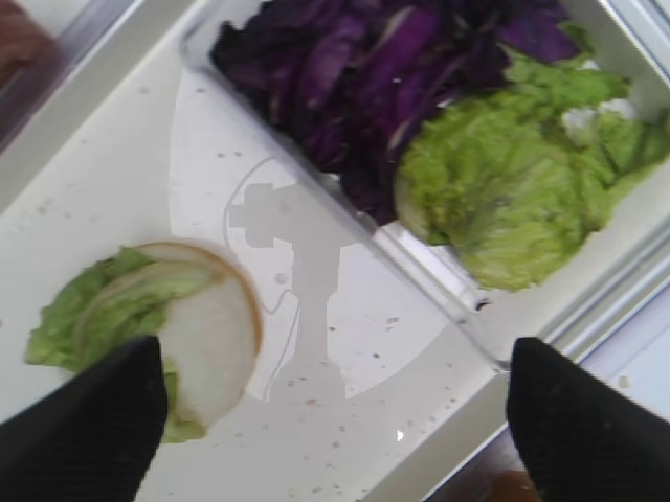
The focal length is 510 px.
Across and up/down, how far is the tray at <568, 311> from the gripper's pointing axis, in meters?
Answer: 0.119 metres to the right, 0.059 metres down
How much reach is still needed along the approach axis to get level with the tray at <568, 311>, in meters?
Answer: 0.131 metres
